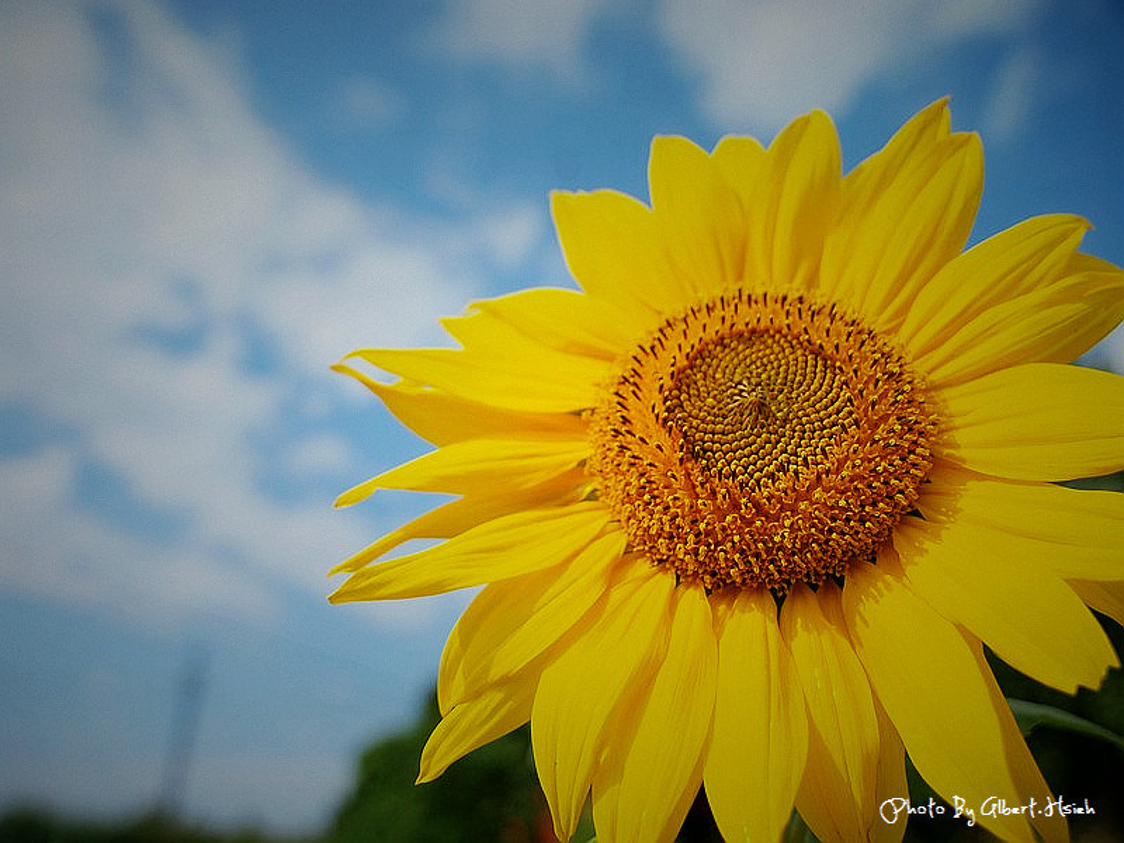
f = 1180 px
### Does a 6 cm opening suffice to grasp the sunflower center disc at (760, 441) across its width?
No

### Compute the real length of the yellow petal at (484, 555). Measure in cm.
Best guess, 6.8 cm.

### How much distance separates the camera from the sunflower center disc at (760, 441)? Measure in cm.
Around 28.2 cm.

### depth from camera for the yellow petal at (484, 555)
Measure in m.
Approximately 0.278 m.

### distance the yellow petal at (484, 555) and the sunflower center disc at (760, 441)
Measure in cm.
7.1 cm or so.

